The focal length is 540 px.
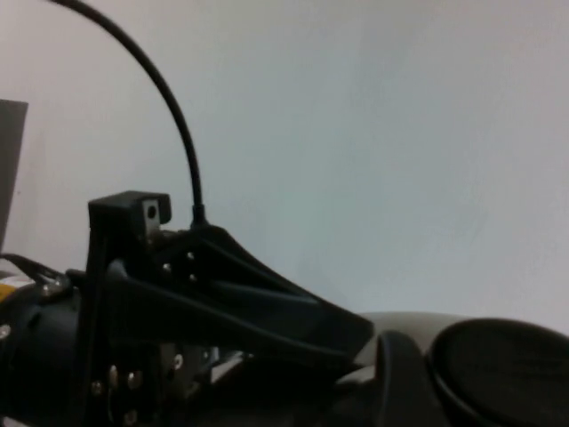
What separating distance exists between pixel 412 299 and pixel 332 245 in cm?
10.2

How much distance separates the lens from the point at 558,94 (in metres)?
0.506

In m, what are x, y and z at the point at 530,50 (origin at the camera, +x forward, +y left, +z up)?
(0.507, -0.231, 0.163)

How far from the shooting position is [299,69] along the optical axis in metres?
0.570

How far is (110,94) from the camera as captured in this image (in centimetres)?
62.8

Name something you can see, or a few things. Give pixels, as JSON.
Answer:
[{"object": "knob", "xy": [507, 369]}]

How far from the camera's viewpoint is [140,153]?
2.067 feet

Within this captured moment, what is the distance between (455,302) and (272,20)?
1.150 feet

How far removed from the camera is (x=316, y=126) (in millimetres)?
574

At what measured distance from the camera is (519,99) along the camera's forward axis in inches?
20.31

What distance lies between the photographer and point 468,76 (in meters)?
0.526

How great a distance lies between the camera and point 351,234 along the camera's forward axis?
1.907ft

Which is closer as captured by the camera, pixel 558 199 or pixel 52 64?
pixel 558 199

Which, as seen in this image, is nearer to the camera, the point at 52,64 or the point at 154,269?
the point at 154,269

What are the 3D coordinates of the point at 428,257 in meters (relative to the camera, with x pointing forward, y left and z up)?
(0.562, -0.151, -0.034)

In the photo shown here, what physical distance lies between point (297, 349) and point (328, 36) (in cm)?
47.7

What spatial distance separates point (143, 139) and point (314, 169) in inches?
8.03

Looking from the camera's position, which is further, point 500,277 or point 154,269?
point 500,277
